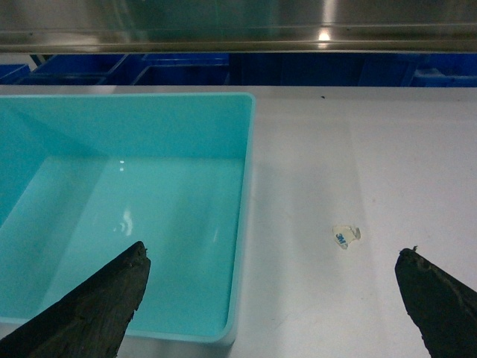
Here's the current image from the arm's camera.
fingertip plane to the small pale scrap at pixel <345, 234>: 175mm
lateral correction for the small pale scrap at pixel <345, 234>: right
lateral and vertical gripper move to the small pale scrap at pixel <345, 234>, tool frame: right: 97mm, down: 135mm
